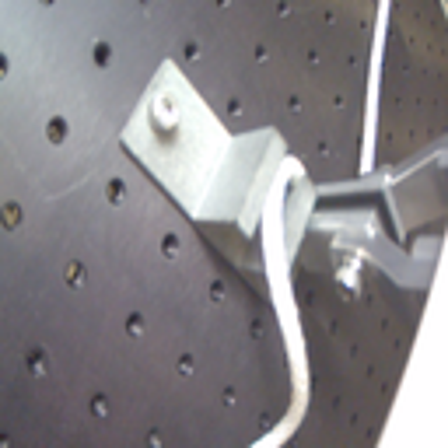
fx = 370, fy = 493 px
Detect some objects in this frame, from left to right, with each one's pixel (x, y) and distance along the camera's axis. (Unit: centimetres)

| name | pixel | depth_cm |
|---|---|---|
| metal screw | [166, 113] | 11.9 |
| silver metal bracket | [218, 180] | 12.9 |
| white cable | [379, 40] | 19.5 |

